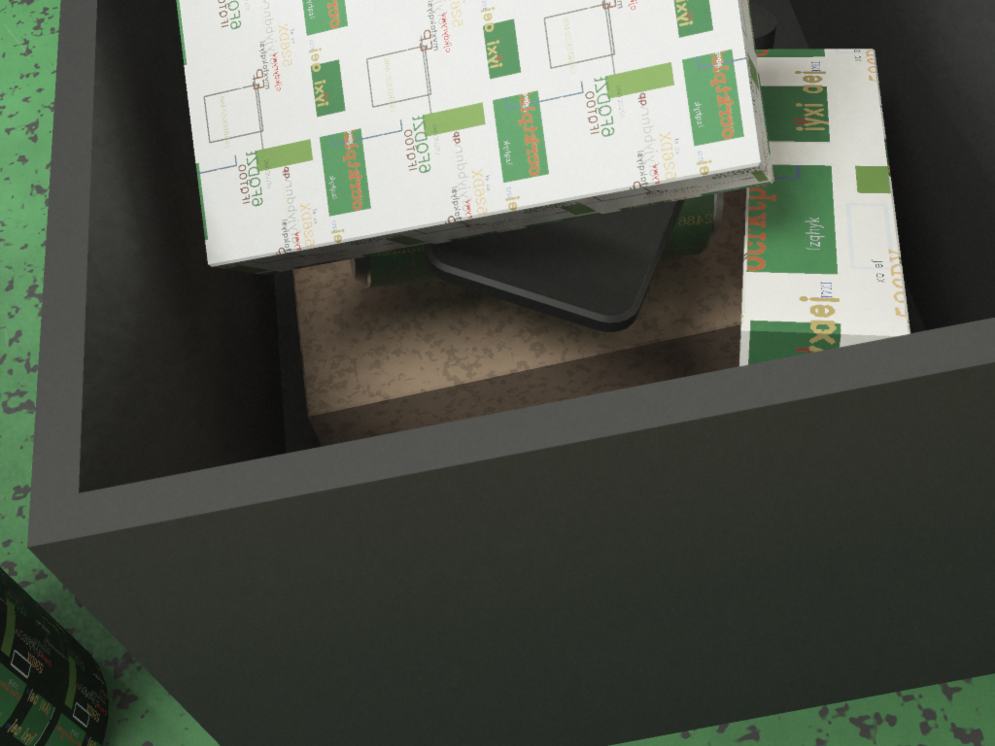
As the crow flies, the point at (944, 736) to the box at (821, 212) is 19.5 cm.
Of the point at (405, 252) and the point at (695, 564), the one in front from the camera's view is the point at (695, 564).
Measured from the camera, the box at (821, 212) is 41.3 cm away.
Depth-wise, of the point at (783, 354) and the point at (27, 609), the nearer is the point at (783, 354).
The point at (519, 221) has a depth from the camera of 39.9 cm.
The direct distance between the point at (823, 180) and the point at (783, 354) works out to 8.4 cm.
The depth of the point at (944, 736) is 46.1 cm.
